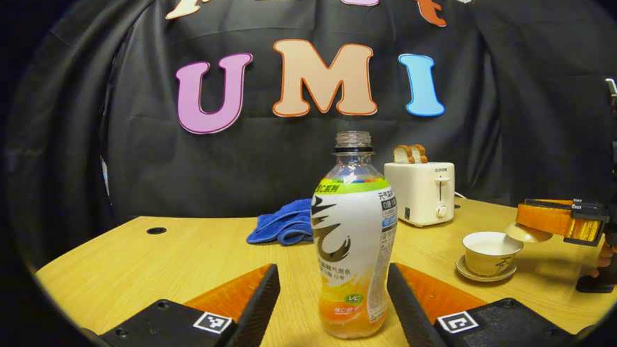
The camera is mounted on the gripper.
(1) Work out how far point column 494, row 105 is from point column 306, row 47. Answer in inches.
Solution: 36.5 inches
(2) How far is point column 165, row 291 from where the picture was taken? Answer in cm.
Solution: Roughly 24.5 centimetres.
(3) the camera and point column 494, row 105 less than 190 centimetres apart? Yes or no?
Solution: yes
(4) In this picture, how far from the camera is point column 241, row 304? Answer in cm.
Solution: About 9.3 centimetres.
